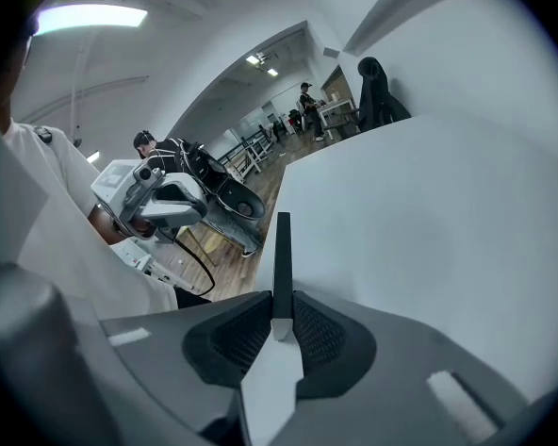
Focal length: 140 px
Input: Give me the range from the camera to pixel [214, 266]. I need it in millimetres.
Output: 1921 millimetres
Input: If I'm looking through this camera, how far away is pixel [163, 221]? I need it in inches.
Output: 6.2 inches
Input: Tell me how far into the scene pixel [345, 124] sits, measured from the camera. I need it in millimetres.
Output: 1050 millimetres
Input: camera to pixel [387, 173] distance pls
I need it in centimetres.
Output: 30.8 centimetres
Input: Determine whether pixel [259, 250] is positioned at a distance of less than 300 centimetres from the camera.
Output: yes
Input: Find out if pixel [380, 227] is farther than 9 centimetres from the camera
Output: yes
